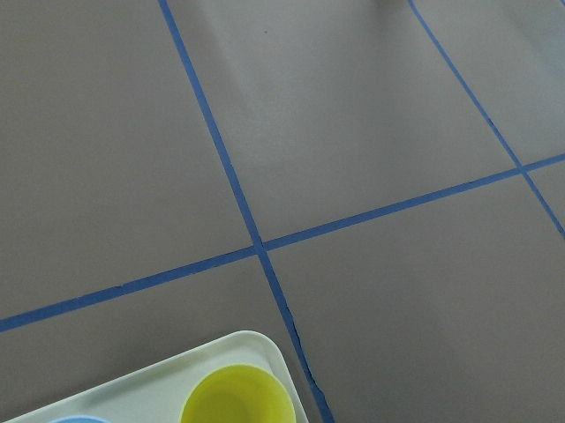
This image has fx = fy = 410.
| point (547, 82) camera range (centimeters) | 67.8 |
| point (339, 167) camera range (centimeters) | 48.1 |
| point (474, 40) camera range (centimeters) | 67.1 |
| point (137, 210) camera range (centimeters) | 39.2 |
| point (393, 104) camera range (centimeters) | 55.2 |
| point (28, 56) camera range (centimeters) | 43.0 |
